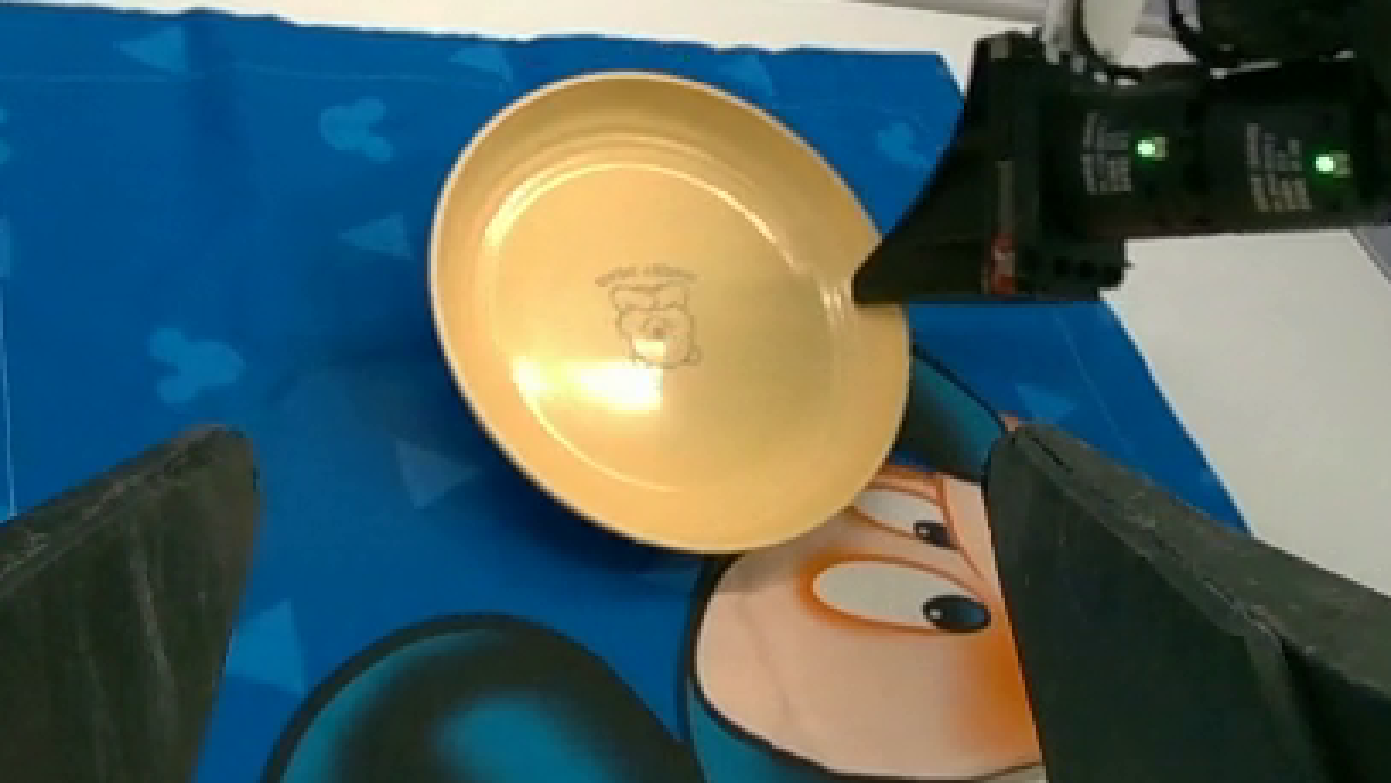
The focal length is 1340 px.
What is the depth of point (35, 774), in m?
0.098
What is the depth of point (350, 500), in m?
0.466
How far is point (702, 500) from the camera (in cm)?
49.8
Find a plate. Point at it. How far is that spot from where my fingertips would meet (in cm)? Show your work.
Where the fingertips would meet: at (620, 439), depth: about 14.9 cm
Plate: at (644, 254), depth: about 53.5 cm
Ahead = object depth - fingertip depth = 53.5 - 14.9 = 38.6 cm
Right of the fingertips: about -0.6 cm
Down from the fingertips: about -3.1 cm
Straight-line distance = sqrt(ahead^2 + right^2 + down^2) = sqrt(38.6^2 + (-0.6)^2 + (-3.1)^2) = 38.7 cm
